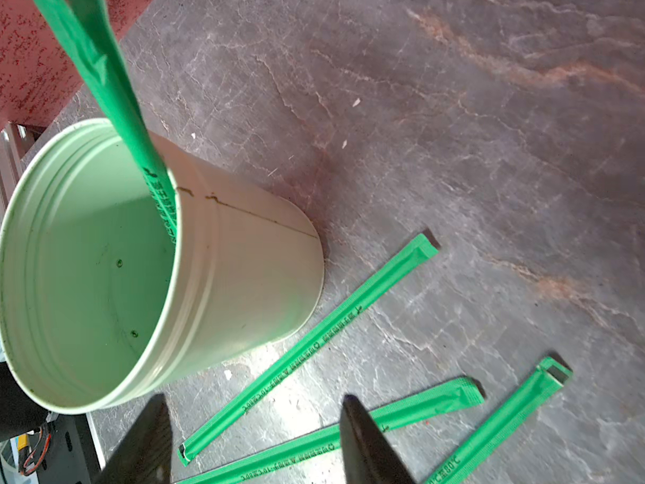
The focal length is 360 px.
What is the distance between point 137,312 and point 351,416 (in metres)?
0.165

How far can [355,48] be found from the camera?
26.1cm

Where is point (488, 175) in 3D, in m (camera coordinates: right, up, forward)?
(0.096, 0.038, 0.232)

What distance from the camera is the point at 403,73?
25.0 centimetres

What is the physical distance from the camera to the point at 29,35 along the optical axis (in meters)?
0.328

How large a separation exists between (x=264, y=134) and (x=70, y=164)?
0.156 m

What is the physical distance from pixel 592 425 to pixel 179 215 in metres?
0.223

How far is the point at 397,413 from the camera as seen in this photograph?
9.19 inches

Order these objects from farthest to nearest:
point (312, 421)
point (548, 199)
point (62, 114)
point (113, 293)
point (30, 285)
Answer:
point (62, 114) → point (312, 421) → point (548, 199) → point (113, 293) → point (30, 285)

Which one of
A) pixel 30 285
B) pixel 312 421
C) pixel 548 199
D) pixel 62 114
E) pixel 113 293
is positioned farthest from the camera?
pixel 62 114

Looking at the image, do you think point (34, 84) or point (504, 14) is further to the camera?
point (34, 84)

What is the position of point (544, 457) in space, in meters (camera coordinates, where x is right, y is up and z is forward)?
(0.110, -0.102, 0.216)

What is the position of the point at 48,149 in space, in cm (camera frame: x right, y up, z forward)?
(-11.7, 3.7, 13.2)

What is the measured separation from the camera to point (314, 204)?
26.1 cm

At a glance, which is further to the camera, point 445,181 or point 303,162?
point 303,162

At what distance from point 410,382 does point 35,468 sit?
0.343 meters

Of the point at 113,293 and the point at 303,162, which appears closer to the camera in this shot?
the point at 113,293

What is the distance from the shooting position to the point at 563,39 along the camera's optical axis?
22.6cm

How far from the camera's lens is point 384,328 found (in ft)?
0.793

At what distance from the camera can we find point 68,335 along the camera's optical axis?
15.7cm

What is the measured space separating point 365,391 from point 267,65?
236 millimetres

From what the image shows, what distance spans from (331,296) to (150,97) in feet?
0.808

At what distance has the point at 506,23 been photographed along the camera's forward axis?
9.24 inches
